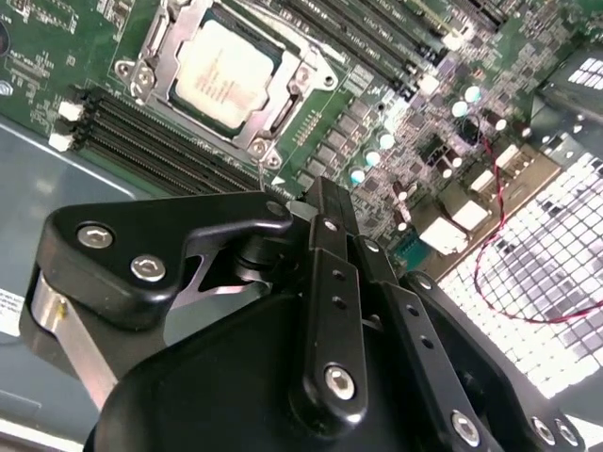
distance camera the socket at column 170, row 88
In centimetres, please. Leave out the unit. 19.6
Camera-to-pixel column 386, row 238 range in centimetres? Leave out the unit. 25.1
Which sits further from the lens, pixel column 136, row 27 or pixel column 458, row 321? pixel column 136, row 27
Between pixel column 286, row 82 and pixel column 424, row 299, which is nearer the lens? pixel column 424, row 299
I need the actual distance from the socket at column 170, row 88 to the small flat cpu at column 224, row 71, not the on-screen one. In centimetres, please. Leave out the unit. 3.2
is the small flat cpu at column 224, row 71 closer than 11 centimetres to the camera no
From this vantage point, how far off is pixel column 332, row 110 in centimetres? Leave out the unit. 20.7
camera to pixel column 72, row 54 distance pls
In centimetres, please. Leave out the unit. 19.4
